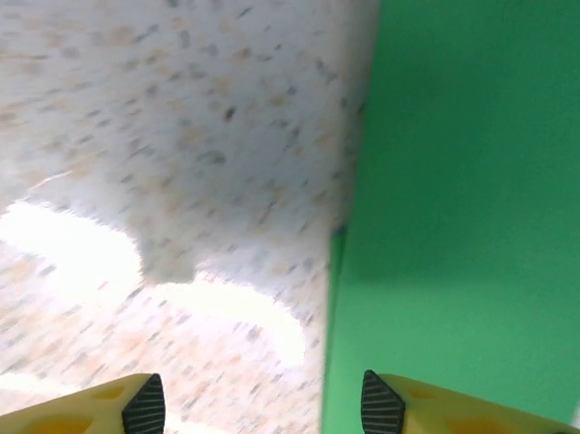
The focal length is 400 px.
the green sheet at x=457, y=295 camera depth ... 5.0 in
the green sheet at x=457, y=295 offset from gripper (L/R) ... 2.5 in to the right
